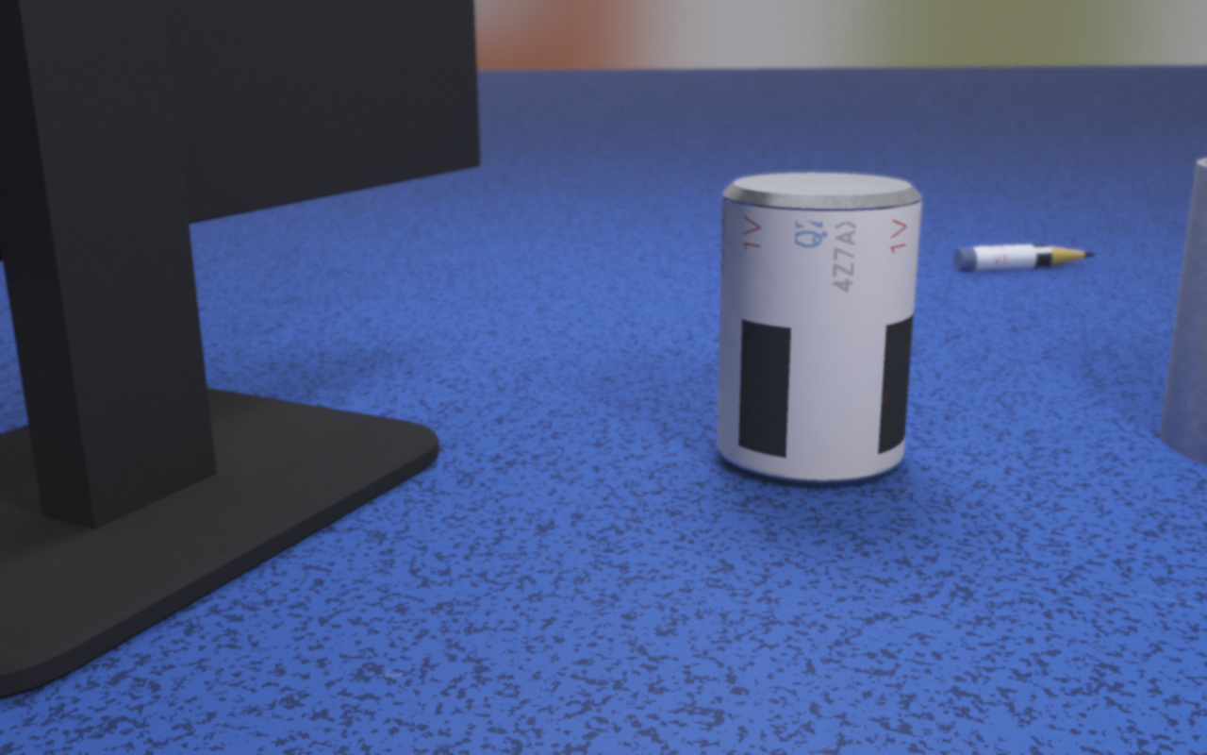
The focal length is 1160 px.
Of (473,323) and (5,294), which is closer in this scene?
(473,323)

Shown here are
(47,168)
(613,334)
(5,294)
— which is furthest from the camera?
(5,294)

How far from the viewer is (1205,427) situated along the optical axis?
0.456 m

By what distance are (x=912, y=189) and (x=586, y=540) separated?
0.574 feet

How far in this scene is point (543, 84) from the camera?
3593 mm

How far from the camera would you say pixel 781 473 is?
43.7 centimetres

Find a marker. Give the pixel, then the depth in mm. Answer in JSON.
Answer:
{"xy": [1013, 258], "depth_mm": 816}

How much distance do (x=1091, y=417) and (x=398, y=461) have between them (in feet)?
0.995

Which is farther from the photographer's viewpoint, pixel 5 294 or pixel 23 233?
pixel 5 294

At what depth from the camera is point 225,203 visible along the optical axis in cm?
45.5

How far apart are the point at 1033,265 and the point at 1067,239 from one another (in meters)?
0.144

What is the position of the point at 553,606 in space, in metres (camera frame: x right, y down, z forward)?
(-0.015, 0.069, 0.351)

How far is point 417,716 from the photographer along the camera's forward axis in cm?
29.5

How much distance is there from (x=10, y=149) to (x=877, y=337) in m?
0.293

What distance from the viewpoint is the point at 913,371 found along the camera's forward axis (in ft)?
1.924

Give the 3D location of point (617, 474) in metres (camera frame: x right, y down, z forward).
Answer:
(0.005, 0.038, 0.455)

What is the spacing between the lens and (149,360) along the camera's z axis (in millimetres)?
396

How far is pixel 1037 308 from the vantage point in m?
0.715
